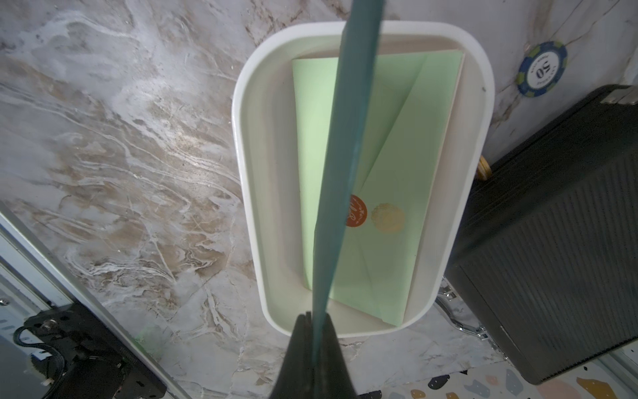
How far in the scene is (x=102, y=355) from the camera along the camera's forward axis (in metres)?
0.295

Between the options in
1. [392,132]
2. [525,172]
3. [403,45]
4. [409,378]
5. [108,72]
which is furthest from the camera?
[409,378]

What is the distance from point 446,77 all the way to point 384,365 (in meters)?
0.411

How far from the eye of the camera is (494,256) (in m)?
0.196

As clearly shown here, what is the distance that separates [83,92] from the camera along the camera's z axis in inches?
6.99

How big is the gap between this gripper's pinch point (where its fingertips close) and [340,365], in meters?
0.031

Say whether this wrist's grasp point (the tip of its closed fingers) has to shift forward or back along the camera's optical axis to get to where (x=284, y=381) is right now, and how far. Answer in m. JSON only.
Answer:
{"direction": "back", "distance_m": 0.034}

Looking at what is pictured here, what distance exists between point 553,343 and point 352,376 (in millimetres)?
276

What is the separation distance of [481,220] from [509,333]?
0.151 meters

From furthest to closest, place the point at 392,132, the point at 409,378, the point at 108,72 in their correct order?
the point at 409,378
the point at 108,72
the point at 392,132

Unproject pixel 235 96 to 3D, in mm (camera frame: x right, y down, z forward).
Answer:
(-45, -54, 127)

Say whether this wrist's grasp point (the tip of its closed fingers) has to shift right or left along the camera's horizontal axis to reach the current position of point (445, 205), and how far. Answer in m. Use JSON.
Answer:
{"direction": "right", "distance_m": 0.101}

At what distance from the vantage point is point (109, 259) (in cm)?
24.5

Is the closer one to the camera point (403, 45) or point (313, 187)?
point (403, 45)

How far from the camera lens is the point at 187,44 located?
169mm

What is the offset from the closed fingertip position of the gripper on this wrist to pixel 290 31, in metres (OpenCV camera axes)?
(-0.013, -0.131, 0.020)

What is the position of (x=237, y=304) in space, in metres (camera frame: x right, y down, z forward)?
(-0.098, 0.126, 0.287)

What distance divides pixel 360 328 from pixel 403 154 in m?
0.167

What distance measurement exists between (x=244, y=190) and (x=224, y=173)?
76mm

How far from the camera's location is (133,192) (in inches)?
8.46

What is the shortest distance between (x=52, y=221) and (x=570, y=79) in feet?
1.656

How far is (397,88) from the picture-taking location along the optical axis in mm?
139

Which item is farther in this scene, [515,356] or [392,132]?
[515,356]

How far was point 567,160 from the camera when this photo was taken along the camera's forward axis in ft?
0.585

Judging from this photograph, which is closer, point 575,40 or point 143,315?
point 575,40

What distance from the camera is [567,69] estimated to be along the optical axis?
0.195 m

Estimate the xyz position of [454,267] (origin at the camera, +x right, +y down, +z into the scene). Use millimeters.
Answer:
(124, 57, 198)
